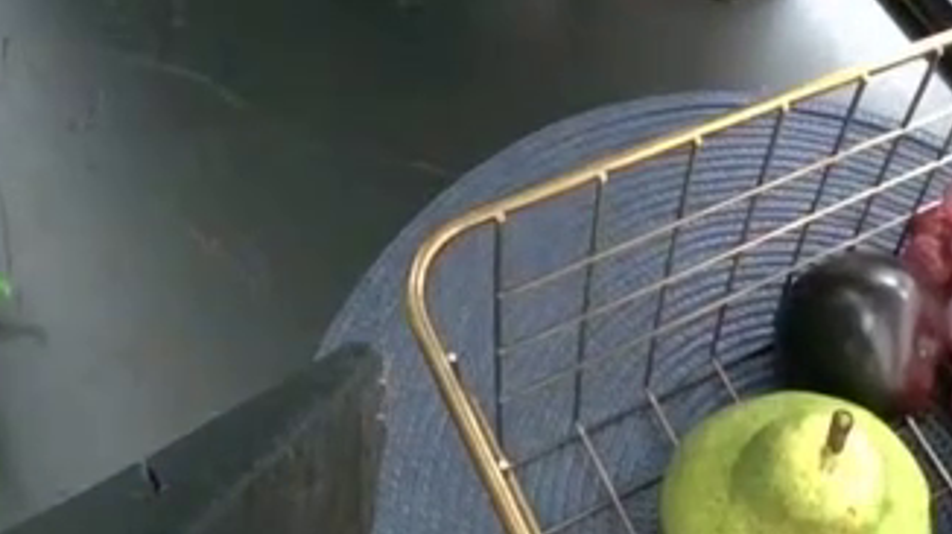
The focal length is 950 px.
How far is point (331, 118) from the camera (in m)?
0.368
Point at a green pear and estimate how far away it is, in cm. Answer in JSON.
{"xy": [801, 515], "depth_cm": 24.1}
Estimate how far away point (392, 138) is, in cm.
36.8
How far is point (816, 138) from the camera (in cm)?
40.3
